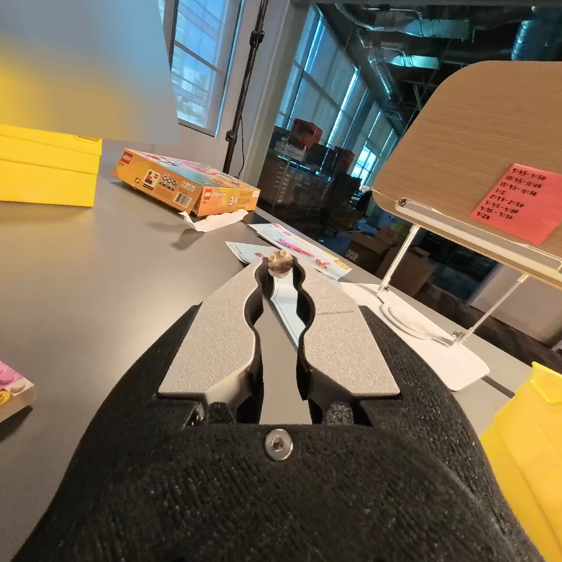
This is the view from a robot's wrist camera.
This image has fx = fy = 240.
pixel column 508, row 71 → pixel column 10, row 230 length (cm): 63.2
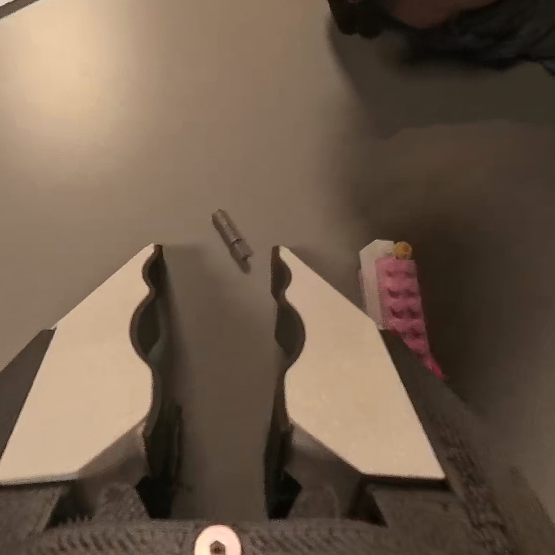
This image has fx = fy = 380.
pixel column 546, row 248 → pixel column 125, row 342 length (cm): 21.4
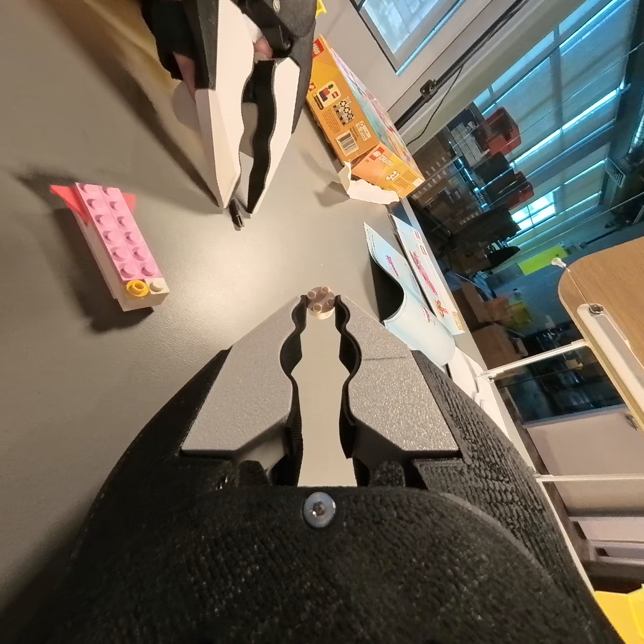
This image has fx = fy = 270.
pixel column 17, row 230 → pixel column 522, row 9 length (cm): 383.3
